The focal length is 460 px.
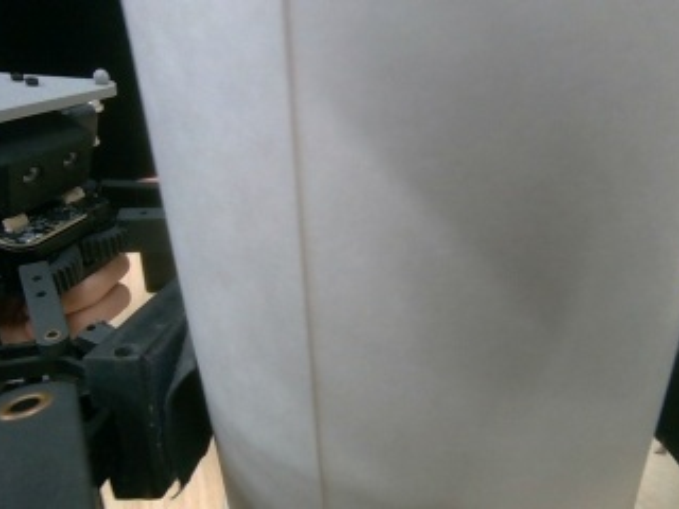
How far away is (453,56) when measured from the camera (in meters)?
0.036

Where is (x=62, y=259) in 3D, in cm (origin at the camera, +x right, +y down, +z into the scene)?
(-11.6, 0.2, 20.4)

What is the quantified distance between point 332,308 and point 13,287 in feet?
0.665

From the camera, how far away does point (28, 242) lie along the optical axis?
0.196 m

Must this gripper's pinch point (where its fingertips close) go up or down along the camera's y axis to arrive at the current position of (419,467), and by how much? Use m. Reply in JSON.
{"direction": "down", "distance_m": 0.019}

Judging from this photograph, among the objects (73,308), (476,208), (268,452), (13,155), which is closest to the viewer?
(476,208)

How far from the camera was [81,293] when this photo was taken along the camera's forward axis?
22.4cm

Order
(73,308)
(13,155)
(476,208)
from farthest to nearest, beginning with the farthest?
(73,308), (13,155), (476,208)

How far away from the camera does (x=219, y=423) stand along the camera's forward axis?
0.068 metres

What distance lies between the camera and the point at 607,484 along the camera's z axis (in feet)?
0.198

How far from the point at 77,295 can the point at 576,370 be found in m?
0.227

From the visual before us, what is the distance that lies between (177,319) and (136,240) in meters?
0.176

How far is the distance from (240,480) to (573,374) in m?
0.049

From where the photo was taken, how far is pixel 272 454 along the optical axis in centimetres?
6.2

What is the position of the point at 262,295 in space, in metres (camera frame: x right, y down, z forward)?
(-0.008, 0.005, 0.051)

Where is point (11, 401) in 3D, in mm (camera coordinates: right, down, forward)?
(-43, 19, 64)

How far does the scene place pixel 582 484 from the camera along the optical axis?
0.058 metres

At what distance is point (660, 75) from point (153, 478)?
0.258 feet

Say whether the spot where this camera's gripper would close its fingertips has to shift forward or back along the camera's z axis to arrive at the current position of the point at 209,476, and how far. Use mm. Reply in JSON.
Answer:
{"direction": "forward", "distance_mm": 119}

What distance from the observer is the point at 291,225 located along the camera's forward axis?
4.6cm

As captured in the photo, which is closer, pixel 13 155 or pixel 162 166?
pixel 162 166

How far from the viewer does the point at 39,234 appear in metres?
0.199

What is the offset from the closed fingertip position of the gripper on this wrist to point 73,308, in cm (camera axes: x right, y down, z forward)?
(-14.1, 1.9, 11.3)

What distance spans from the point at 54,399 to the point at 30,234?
163 mm

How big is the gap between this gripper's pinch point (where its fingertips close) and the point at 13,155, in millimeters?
167

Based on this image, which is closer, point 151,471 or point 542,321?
point 542,321
